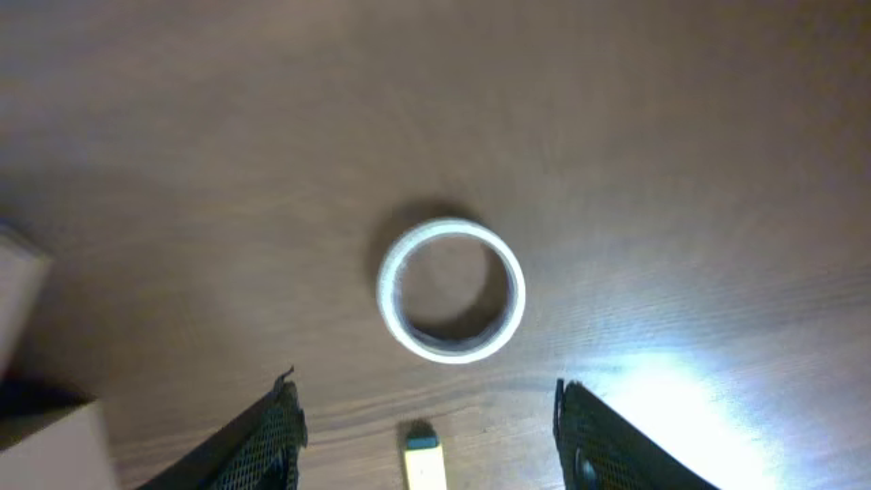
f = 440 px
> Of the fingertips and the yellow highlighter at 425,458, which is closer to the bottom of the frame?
The yellow highlighter at 425,458 is closer to the bottom edge than the fingertips.
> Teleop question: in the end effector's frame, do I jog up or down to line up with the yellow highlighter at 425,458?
Shift down.
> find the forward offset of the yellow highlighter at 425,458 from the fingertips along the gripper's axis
The yellow highlighter at 425,458 is 14.1cm ahead.
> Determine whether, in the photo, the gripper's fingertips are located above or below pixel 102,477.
The gripper's fingertips appear above pixel 102,477 in the photo.
